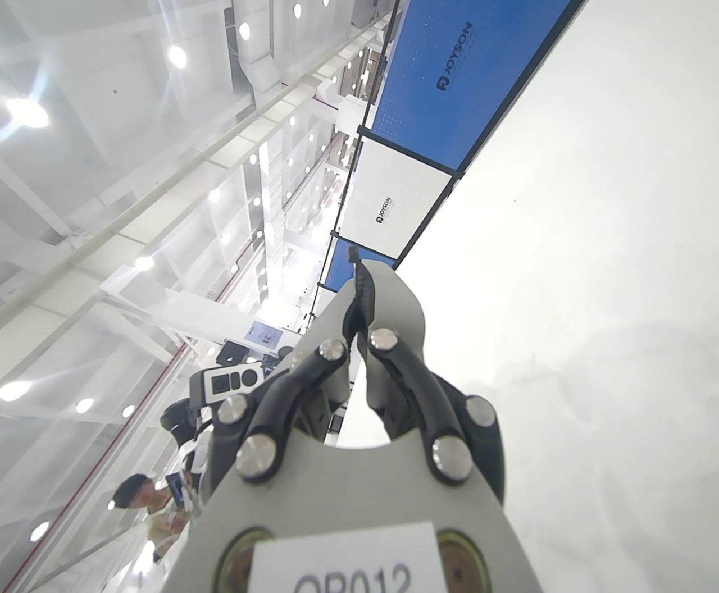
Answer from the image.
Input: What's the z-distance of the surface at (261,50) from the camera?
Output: The estimated depth of the surface at (261,50) from the camera is 7147 mm.
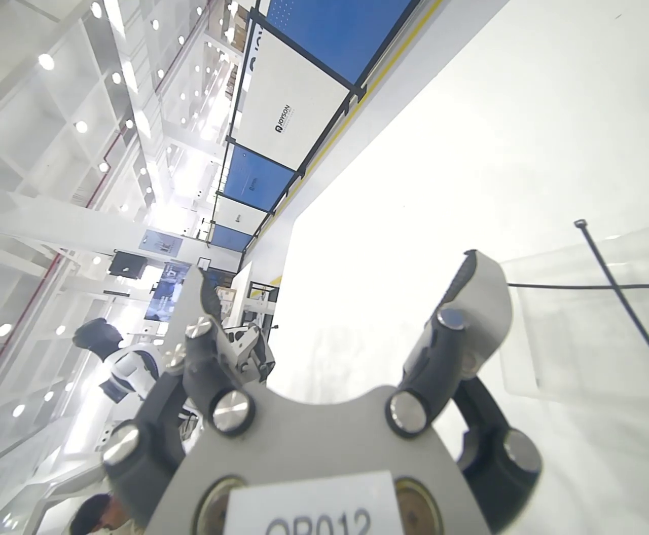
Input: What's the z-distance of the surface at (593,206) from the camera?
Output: The estimated depth of the surface at (593,206) from the camera is 175 mm.
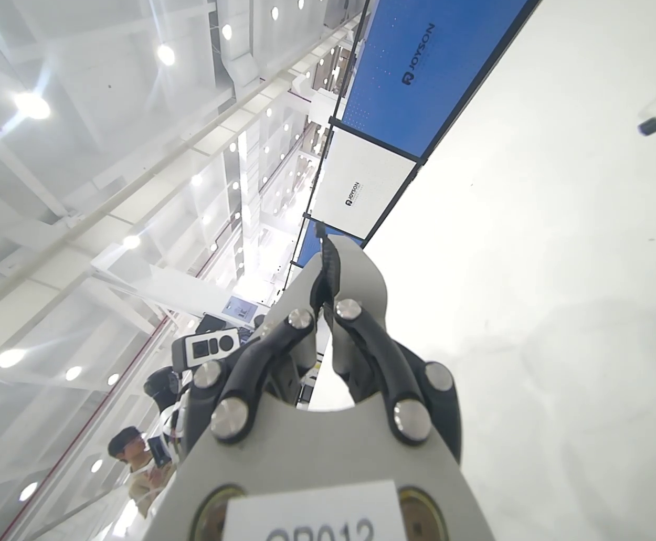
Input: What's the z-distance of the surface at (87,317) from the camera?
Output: The estimated depth of the surface at (87,317) from the camera is 6007 mm.
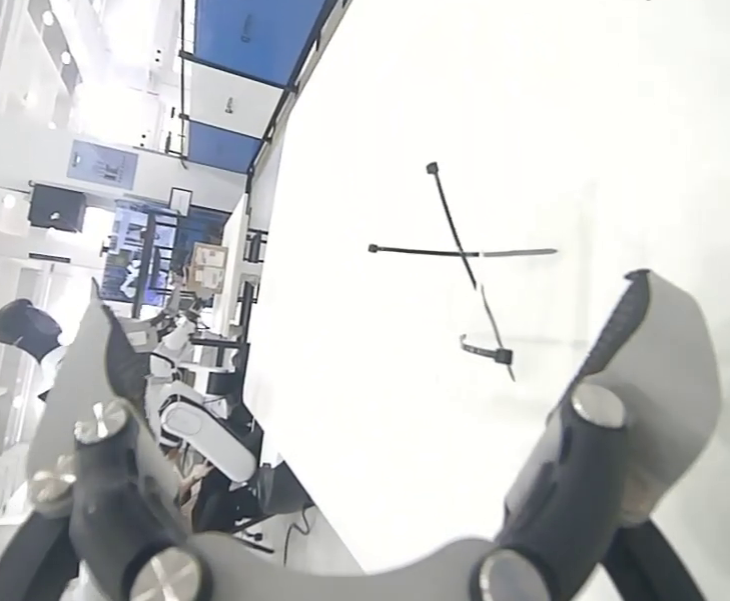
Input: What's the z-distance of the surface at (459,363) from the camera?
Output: The estimated depth of the surface at (459,363) from the camera is 243 mm.
